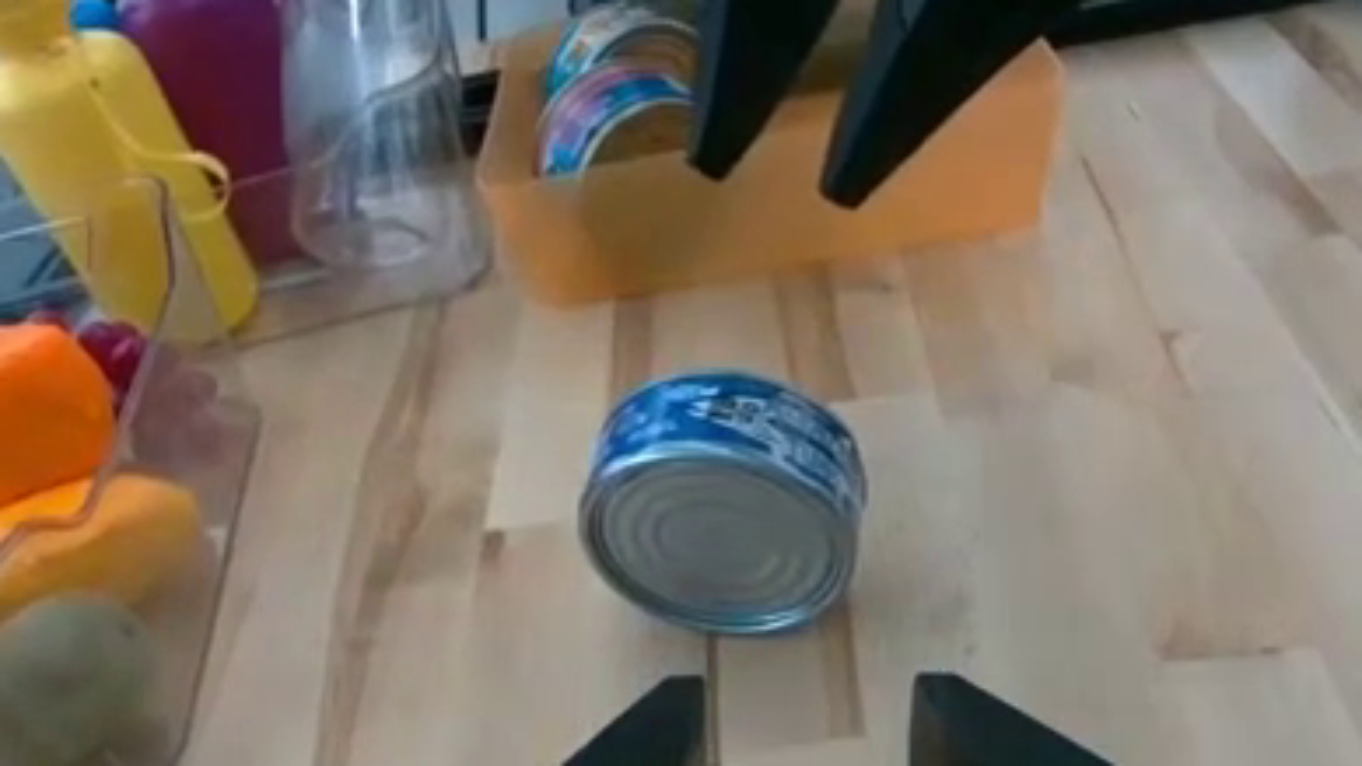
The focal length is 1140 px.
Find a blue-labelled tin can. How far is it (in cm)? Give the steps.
Location: (726, 505)
Endpoints: (579, 503), (866, 503)
Size in pixels = 866 - 579 = 287 px
True size ≈ 8.2 cm
Distance from the camera = focal length * true size / size in pixels = 1140 * 8.2 / 287 = 32.6 cm
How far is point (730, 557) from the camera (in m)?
0.337
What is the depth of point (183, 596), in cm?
41.7
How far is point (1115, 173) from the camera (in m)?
0.525
